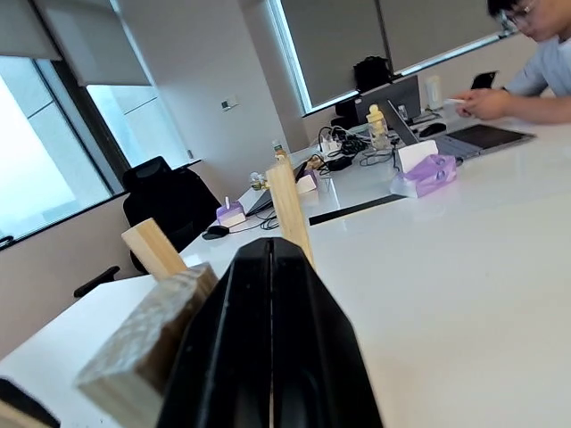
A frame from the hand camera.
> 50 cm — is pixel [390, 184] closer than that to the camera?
No
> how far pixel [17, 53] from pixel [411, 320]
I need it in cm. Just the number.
227.6
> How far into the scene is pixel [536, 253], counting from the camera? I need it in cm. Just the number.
36.3
